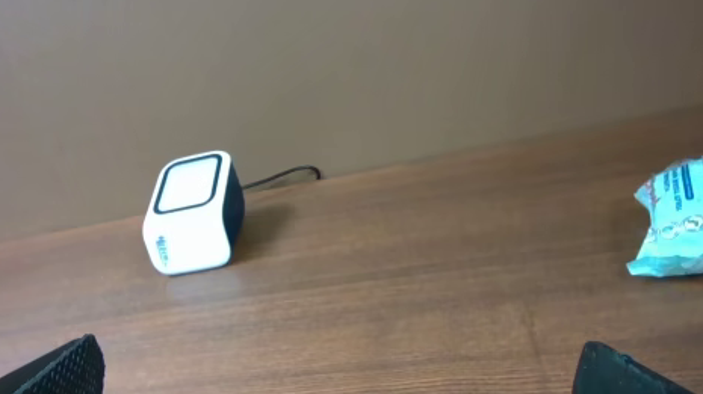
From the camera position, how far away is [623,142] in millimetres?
539

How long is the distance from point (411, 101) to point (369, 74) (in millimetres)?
62

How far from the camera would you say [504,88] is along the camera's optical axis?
0.583 m

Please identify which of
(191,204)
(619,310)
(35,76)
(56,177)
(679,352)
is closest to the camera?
(679,352)

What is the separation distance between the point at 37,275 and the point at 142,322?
241mm

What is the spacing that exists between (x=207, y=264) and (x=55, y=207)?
0.346 meters

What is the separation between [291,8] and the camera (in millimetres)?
550

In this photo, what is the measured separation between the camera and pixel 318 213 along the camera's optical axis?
0.563 m

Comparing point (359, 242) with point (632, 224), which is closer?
point (632, 224)

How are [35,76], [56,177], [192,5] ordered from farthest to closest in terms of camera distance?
[56,177] > [35,76] > [192,5]

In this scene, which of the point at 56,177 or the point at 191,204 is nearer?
the point at 191,204

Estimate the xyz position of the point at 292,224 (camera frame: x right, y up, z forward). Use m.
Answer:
(-0.067, -0.031, 0.556)

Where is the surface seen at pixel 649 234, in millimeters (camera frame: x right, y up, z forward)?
(211, -27, 352)

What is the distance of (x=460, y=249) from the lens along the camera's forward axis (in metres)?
0.438

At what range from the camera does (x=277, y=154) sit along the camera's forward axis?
0.640m

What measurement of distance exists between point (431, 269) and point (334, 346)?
0.110 meters

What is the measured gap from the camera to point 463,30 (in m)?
0.553

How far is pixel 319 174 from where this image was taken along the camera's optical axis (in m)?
0.650

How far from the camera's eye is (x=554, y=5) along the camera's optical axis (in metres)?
0.536

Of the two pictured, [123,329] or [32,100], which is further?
[32,100]

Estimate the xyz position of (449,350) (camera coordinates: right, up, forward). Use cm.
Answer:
(6.7, -10.5, 33.9)

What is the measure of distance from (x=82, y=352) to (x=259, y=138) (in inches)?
21.94

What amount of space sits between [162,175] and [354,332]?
305 millimetres
